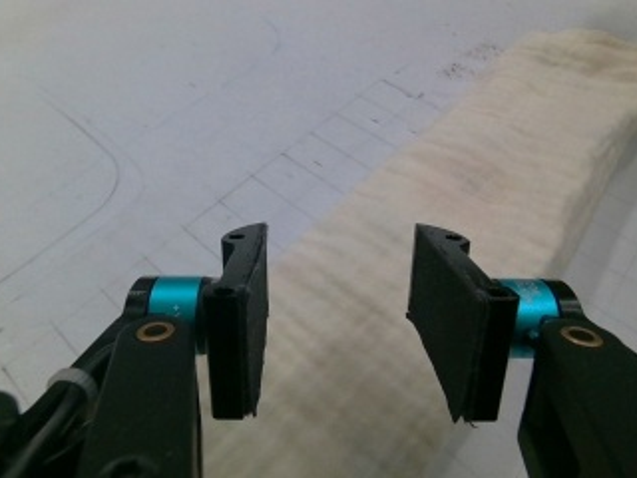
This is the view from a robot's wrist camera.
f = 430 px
Which one's nearer, the spot at (208, 42) or the spot at (18, 269)?
the spot at (18, 269)
Could you estimate how much farther the spot at (337, 30) is from the camera than the spot at (428, 311) in inches?
6.9 inches
For this image, is the spot at (100, 226) less than 4 inches away from the camera? Answer yes or no.
no
Between the spot at (208, 42) and the spot at (428, 311), how far is it in inches?
9.0 inches
Estimate the camera's range to the spot at (339, 94). Measure in inches.
9.1 inches
